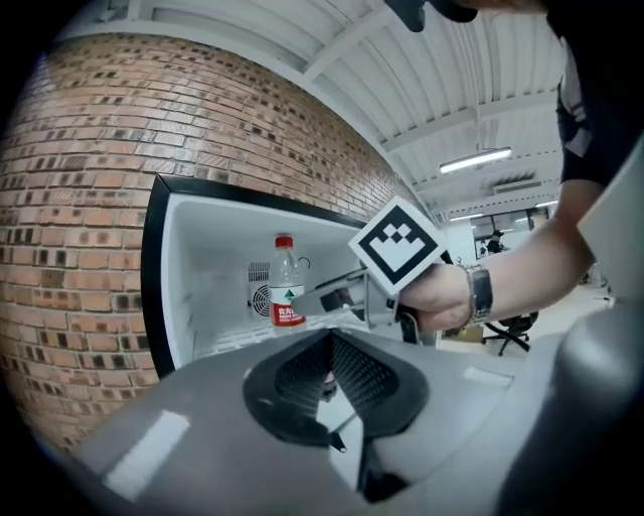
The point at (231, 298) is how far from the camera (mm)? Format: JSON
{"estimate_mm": 311}
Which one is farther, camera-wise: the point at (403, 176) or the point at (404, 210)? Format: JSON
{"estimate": "point at (403, 176)"}
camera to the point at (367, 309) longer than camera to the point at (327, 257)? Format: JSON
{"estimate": false}
